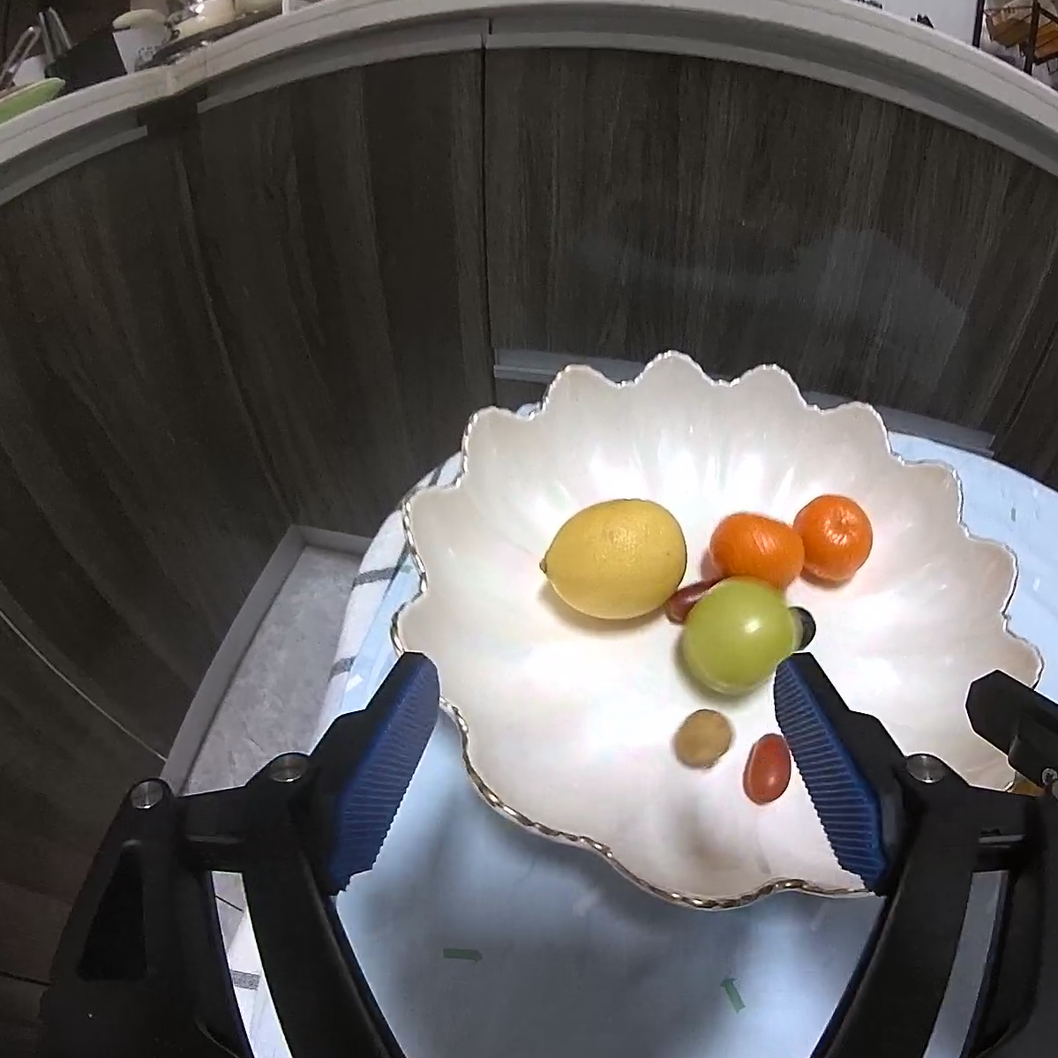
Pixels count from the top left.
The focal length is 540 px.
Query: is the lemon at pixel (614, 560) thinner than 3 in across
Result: yep
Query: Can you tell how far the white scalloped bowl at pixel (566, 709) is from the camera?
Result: 8.6 in
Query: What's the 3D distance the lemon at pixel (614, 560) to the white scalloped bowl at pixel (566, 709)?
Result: 2.6 in
